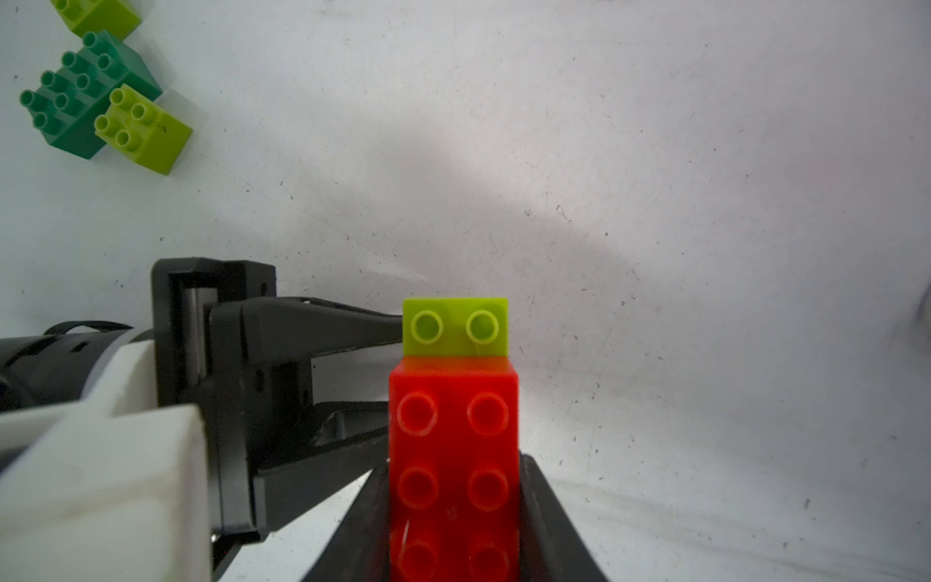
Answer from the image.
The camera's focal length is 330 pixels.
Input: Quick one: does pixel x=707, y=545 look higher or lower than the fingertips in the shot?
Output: lower
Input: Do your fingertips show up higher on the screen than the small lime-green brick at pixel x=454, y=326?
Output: no
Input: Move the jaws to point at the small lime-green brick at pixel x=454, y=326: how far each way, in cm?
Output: 0.0 centimeters left and 3.5 centimeters up
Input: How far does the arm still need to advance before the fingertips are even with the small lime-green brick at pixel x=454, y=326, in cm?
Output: 2.1 centimeters
